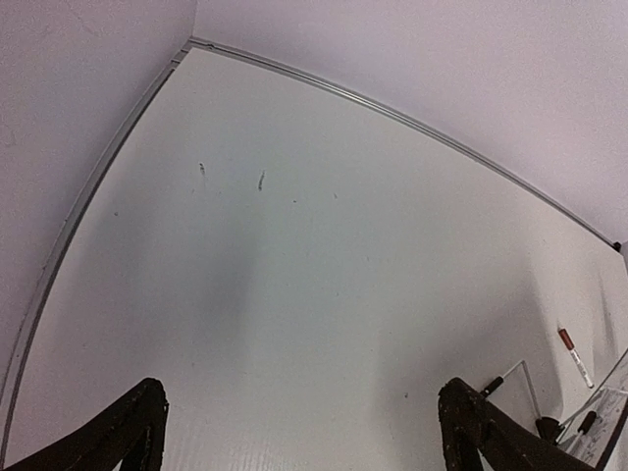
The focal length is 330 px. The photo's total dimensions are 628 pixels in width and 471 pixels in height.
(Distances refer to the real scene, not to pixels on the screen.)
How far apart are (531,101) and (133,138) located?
57.3cm

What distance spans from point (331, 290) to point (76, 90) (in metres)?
0.297

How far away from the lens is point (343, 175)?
386mm

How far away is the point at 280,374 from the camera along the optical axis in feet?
0.867

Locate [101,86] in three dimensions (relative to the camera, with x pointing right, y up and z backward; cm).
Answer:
(-19.5, 13.6, -25.9)

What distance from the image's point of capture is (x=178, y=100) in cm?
35.6

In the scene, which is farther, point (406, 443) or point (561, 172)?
point (561, 172)

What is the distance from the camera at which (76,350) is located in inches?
8.47

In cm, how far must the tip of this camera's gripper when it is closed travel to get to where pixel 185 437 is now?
19.0

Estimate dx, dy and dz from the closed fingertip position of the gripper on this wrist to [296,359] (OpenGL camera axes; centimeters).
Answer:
(-0.8, -6.1, -18.1)

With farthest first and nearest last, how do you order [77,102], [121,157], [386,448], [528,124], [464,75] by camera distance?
[528,124] → [464,75] → [121,157] → [386,448] → [77,102]

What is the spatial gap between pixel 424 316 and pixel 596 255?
1.896ft

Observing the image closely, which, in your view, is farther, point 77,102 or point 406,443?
point 406,443

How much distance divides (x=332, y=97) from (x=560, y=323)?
50.4cm

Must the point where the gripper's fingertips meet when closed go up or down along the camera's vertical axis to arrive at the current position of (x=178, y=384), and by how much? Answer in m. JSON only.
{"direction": "down", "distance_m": 0.071}

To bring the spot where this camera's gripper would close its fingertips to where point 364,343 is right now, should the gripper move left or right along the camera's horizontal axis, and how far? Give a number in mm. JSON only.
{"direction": "right", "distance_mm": 55}

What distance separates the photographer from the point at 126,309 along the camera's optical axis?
0.246 metres

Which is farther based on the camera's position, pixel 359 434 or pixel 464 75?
pixel 464 75

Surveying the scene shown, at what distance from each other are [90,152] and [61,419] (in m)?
0.244

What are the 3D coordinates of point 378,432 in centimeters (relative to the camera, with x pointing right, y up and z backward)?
(6.7, -18.6, -26.3)

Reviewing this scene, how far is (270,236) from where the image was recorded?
32.0cm

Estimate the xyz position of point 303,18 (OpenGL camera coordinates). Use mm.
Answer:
(-3, 294, -403)

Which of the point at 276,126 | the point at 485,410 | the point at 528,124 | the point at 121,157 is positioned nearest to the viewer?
the point at 485,410

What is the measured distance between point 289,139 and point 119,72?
209 millimetres

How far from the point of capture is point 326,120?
41.9 cm

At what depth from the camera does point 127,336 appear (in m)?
0.237

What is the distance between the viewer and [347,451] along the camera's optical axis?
0.811ft
